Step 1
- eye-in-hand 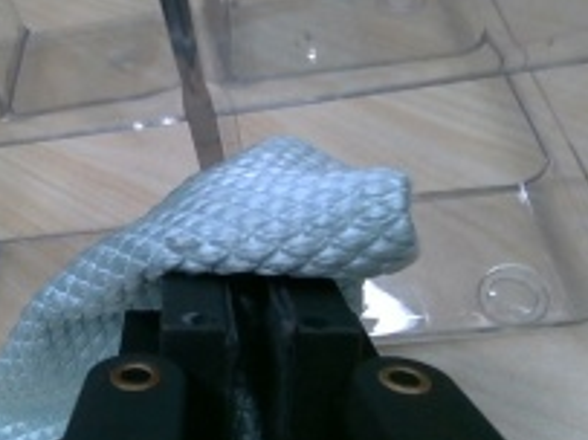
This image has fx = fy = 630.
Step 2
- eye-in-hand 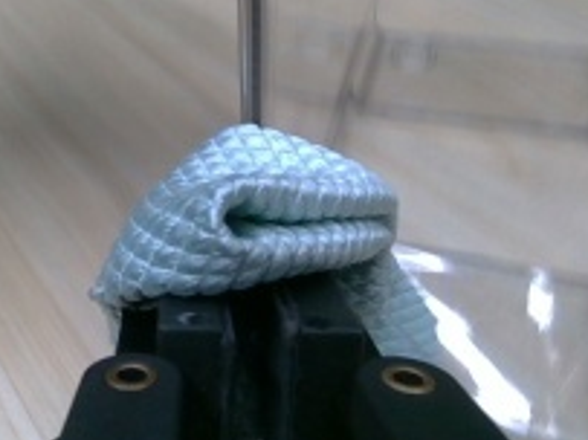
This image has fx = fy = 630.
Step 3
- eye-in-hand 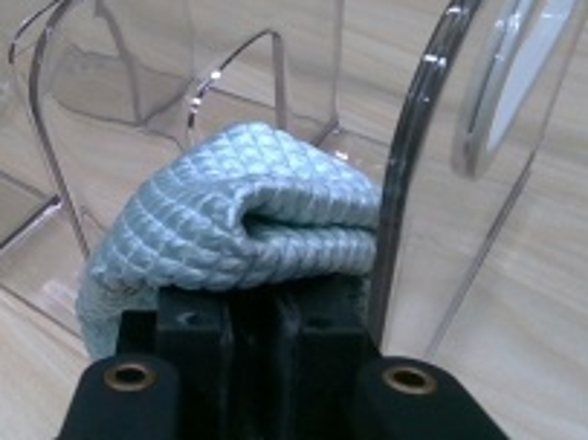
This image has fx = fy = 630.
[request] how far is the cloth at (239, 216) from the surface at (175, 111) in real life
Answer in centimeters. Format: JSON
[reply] {"estimate_cm": 23}
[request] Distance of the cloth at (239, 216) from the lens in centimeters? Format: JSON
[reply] {"estimate_cm": 8}
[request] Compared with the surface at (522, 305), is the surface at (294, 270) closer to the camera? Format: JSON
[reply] {"estimate": true}
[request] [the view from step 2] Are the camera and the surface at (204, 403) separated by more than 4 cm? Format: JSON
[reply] {"estimate": true}
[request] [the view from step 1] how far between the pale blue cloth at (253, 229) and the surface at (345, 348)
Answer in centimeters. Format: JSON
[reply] {"estimate_cm": 2}
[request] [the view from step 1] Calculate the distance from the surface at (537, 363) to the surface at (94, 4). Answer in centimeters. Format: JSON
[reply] {"estimate_cm": 21}
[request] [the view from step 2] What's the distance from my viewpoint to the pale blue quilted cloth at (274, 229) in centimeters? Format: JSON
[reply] {"estimate_cm": 9}
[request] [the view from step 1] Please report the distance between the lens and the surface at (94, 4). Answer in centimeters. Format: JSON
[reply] {"estimate_cm": 26}
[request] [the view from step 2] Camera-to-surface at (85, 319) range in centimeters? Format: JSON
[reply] {"estimate_cm": 17}
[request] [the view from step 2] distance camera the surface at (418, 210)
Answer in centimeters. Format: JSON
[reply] {"estimate_cm": 20}
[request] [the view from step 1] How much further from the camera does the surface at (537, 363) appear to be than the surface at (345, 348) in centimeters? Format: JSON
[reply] {"estimate_cm": 8}
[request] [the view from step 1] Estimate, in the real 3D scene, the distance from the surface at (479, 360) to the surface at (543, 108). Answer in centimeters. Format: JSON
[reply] {"estimate_cm": 9}
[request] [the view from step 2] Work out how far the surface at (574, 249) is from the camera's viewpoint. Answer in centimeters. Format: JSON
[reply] {"estimate_cm": 19}
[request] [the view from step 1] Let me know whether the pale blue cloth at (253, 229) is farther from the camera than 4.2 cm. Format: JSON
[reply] {"estimate": true}
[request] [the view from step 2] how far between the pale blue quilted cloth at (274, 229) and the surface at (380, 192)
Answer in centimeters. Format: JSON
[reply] {"estimate_cm": 2}
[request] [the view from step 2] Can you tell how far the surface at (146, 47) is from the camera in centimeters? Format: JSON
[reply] {"estimate_cm": 25}
